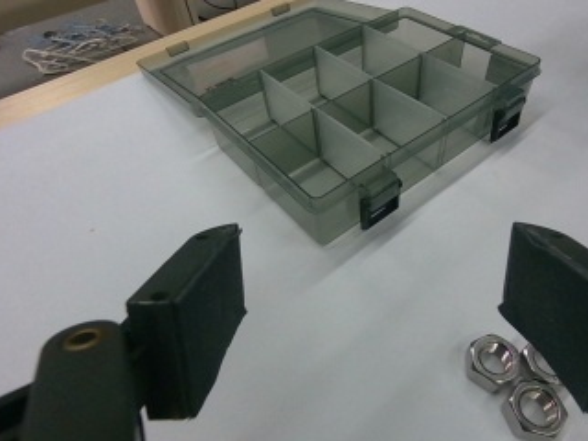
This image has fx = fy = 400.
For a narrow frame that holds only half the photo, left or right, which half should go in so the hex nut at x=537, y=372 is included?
Right
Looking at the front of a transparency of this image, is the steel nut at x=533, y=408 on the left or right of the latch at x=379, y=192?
Right
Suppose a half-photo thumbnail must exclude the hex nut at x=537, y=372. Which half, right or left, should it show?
Left
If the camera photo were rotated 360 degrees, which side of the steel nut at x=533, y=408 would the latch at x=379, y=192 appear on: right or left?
Left
